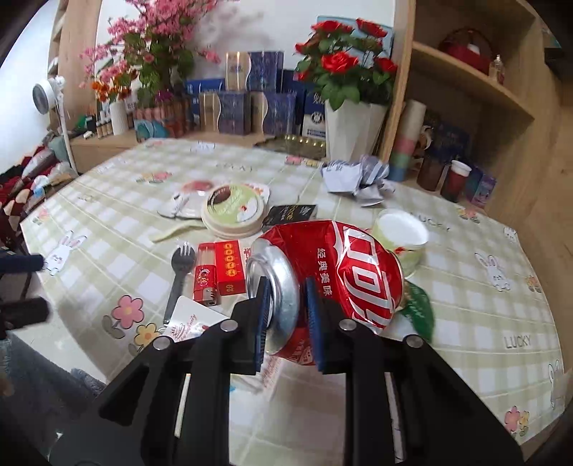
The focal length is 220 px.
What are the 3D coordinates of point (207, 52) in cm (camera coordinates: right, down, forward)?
(-33.9, -75.5, 67.0)

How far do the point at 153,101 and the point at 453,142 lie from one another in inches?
52.40

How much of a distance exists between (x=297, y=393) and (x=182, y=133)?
0.91 meters

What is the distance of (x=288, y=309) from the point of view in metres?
0.11

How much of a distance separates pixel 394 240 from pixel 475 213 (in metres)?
0.41

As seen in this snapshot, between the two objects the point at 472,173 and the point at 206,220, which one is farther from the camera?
the point at 472,173

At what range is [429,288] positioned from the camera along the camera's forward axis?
23.1cm

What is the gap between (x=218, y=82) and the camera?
0.76 m

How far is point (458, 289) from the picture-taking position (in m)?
0.23

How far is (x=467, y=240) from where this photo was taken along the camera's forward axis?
322 millimetres

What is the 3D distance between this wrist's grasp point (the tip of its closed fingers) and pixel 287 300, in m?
0.02

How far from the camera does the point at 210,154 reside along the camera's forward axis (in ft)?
1.65

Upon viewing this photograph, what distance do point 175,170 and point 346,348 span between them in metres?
0.47

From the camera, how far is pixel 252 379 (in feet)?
0.48

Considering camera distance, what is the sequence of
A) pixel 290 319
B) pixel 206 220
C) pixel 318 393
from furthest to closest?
pixel 206 220 → pixel 318 393 → pixel 290 319

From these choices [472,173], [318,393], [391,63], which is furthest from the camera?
[472,173]

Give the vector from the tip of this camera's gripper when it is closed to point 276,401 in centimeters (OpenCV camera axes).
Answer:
(-1.0, 9.6, 0.3)

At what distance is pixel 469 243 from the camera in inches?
12.37

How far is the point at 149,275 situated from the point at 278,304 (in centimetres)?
18.4

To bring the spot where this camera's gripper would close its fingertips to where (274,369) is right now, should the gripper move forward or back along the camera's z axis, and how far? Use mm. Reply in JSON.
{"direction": "forward", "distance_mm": 25}

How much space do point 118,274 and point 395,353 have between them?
0.28 meters

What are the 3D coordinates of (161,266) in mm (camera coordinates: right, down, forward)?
(-146, 42, 224)

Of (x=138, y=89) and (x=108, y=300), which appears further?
(x=138, y=89)

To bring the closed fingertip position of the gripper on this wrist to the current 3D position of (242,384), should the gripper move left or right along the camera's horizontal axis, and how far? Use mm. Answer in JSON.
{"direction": "left", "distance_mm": 37}

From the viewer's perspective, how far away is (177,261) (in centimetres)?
23.1

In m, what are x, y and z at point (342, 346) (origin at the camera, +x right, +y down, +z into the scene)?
(0.021, 0.043, 0.072)

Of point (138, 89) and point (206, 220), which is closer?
point (206, 220)
